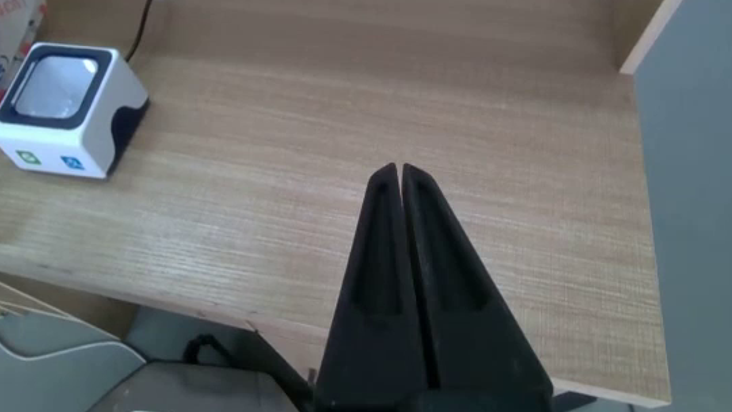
What is the distance between the camera and the point at (168, 130) (millimetres)? Digits only. Answer: 459
What's the depth to the point at (715, 267) (millimetres)? Digits only. Answer: 1152
What's the camera depth reading for the point at (553, 91) (millimetres)? Digits only. Answer: 480
Which one is deeper in the image, the point at (374, 103) or the point at (667, 243)? Answer: point at (667, 243)
What's the camera depth reading for the point at (15, 340) (millimetres)? Digits only. Answer: 1092
What's the camera depth reading for the point at (121, 88) (millimetres)? Digits only. Answer: 431
